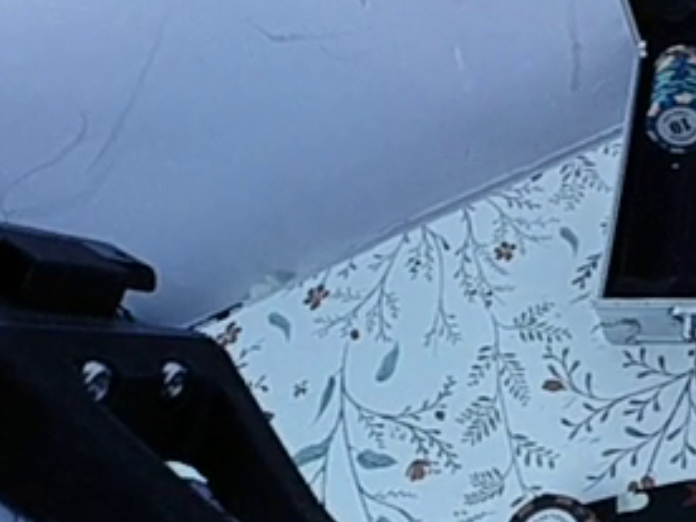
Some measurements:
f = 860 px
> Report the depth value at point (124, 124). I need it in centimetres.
54.0 cm
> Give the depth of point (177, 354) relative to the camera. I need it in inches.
5.9 in
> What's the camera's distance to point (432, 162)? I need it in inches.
23.2 in
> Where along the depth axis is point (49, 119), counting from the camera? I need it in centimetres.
52.9 cm
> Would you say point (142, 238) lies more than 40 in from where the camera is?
No
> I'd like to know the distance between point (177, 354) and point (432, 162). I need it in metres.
0.458 m
